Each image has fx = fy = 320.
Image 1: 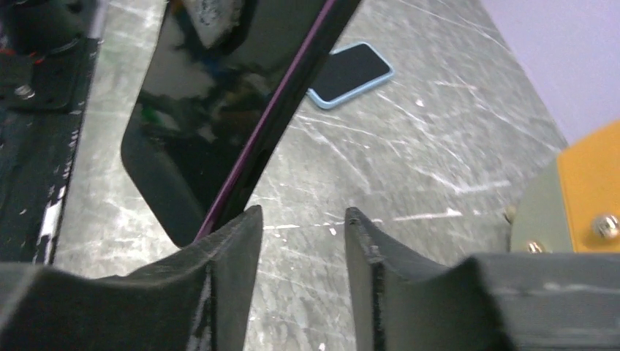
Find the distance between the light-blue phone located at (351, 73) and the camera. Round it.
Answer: 46 centimeters from the camera.
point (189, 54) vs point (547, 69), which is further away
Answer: Point (547, 69) is further.
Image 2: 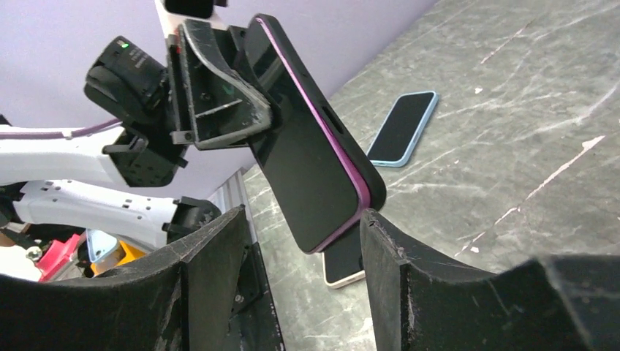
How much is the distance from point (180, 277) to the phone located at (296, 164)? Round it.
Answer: Just about 12 centimeters.
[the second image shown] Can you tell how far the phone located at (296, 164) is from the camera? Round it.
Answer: It's 19 centimeters away.
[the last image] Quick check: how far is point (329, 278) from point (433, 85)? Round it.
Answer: That's roughly 37 centimeters.
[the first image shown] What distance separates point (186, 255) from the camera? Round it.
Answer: Close to 9 centimeters.
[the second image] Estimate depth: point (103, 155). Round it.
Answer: Point (103, 155) sits about 35 centimeters away.
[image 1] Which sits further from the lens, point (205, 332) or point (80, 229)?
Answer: Point (80, 229) is the farther one.
